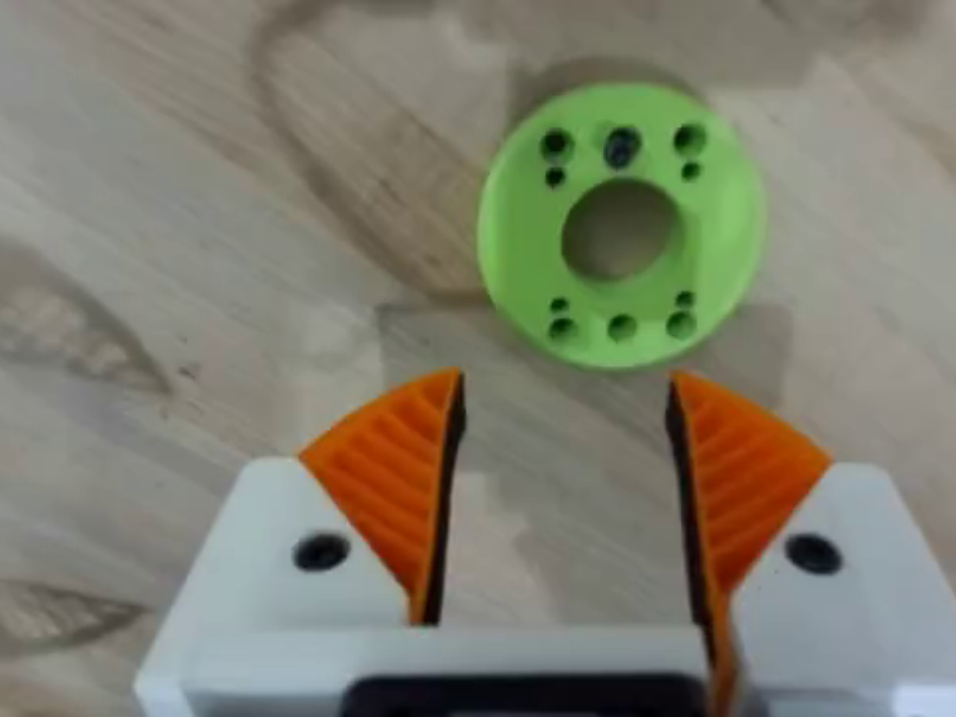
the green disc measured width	3.4 in
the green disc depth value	8.3 in
